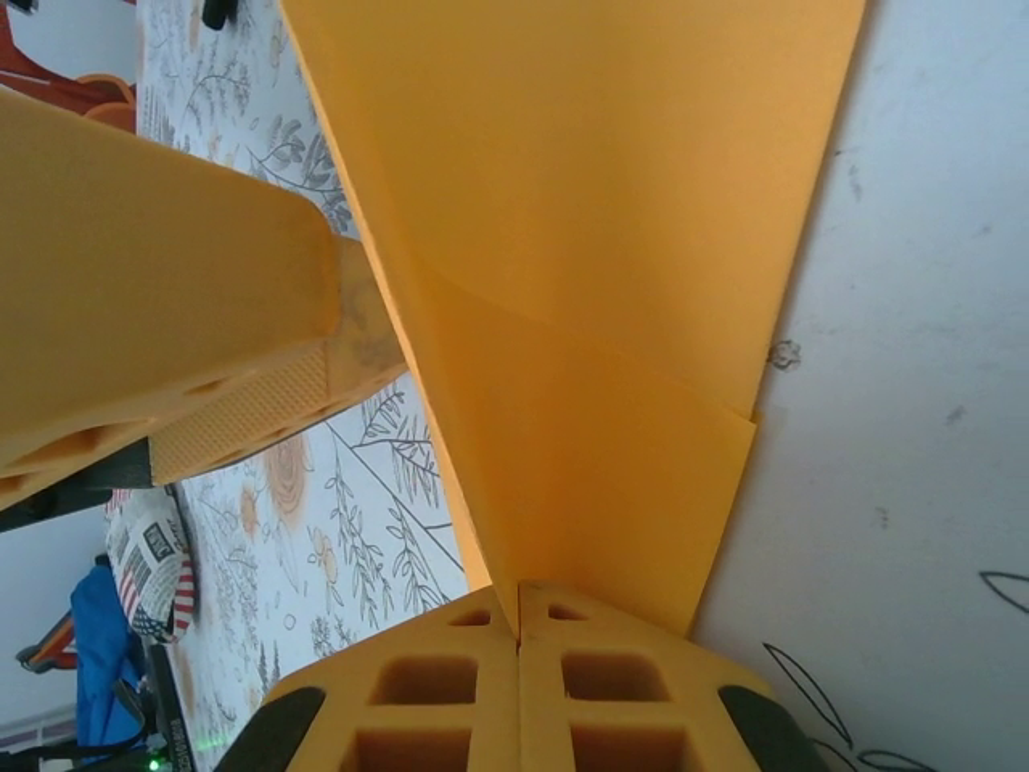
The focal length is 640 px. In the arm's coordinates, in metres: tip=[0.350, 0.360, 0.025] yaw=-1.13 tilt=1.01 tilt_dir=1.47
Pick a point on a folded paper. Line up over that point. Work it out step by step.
Folded paper: pixel (595, 242)
Where the gripper would land: (567, 602)
Error right in the image ≈ 0.016 m
Error up in the image ≈ 0.052 m
Image right, in the arm's axes = (cos(yaw), sin(yaw)) = (cos(-1.13), sin(-1.13)) = (0.427, -0.904)
Image up, in the arm's axes = (-sin(yaw), cos(yaw)) = (0.904, 0.427)
Move = error right × image right + error up × image up = 0.016 × (0.427, -0.904) + 0.052 × (0.904, 0.427) = (0.054, 0.008) m
Goal = tip + move = (0.350, 0.360) + (0.054, 0.008) = (0.404, 0.368) m
Length of the move = √(0.054² + 0.008²) = 0.055 m
Lined up already (within 0.02 m)? 0.055 ≥ 0.02, so no
